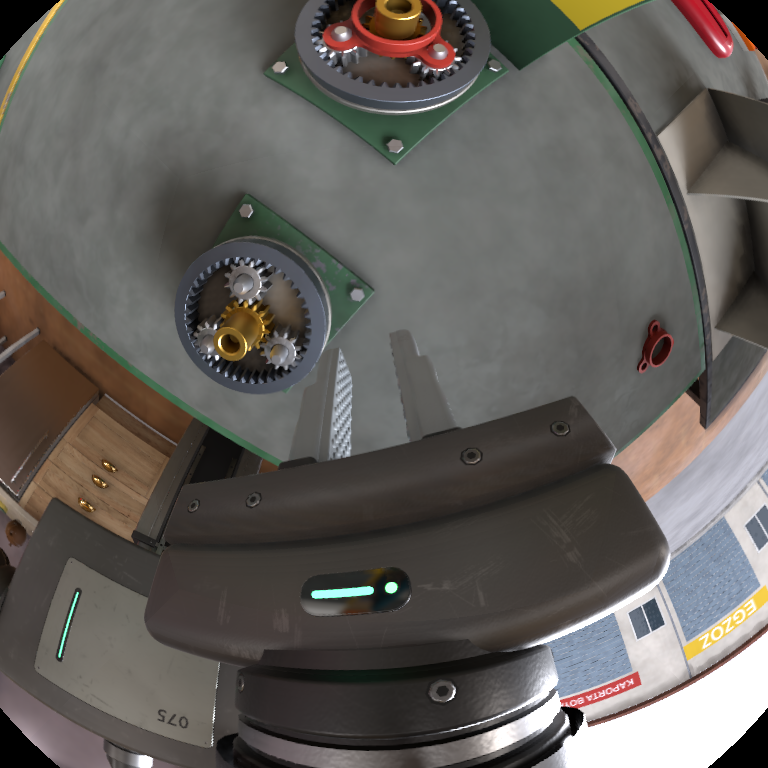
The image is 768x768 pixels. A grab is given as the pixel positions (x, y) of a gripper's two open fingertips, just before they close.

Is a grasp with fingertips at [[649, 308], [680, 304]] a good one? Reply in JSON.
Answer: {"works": false, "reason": "misses"}

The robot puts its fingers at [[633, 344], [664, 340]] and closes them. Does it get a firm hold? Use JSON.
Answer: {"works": false, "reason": "finger_hits_object"}

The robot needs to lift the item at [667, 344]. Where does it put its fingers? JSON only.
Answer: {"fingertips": [[633, 374], [666, 323]]}

